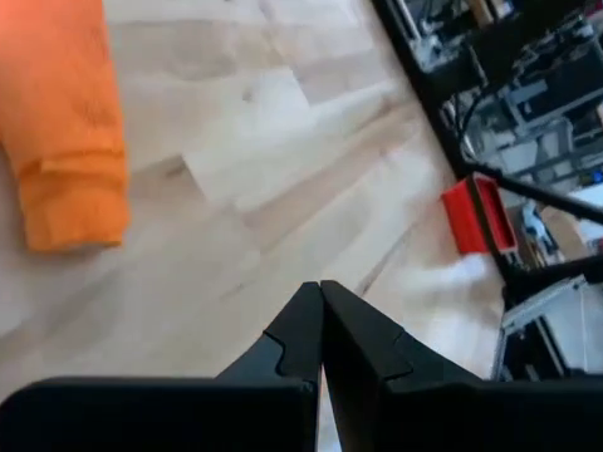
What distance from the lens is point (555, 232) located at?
140.86 inches

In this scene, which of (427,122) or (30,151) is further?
(427,122)

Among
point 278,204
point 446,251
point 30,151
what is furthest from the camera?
point 446,251

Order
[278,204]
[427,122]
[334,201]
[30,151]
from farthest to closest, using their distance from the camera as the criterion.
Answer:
[427,122] > [334,201] > [278,204] > [30,151]

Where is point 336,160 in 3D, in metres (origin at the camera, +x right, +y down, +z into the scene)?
(0.035, -0.067, 0.419)

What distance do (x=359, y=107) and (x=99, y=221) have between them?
0.386 metres

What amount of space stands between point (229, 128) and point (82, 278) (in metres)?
0.162

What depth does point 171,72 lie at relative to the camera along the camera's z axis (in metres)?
0.285

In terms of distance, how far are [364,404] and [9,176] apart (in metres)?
0.198

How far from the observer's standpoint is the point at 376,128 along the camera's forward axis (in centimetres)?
51.9

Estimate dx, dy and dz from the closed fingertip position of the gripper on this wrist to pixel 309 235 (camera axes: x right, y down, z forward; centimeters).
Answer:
(0.1, -1.2, 23.7)

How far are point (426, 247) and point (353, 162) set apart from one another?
0.159 m

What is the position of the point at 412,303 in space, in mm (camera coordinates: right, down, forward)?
(121, 84, 449)

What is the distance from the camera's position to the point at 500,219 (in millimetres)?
652

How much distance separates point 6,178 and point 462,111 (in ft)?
2.186

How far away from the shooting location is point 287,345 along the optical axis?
0.223 feet

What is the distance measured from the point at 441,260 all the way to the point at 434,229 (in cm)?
4.4

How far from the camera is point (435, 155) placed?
661 mm

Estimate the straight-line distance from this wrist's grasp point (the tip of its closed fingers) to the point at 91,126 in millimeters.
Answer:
146

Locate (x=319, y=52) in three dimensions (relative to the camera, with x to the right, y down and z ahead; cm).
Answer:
(2.1, -19.9, 46.7)

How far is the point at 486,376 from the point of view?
538 mm

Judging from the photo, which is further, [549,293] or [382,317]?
[549,293]

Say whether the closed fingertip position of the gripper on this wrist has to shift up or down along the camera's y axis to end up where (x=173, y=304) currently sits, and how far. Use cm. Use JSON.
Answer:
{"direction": "down", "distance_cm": 2.5}

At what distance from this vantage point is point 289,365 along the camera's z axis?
0.061 metres

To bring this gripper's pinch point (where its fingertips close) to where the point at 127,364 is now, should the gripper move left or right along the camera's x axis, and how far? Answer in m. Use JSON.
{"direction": "left", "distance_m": 0.094}

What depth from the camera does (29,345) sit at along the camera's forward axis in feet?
0.564

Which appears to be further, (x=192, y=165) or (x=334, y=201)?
(x=334, y=201)
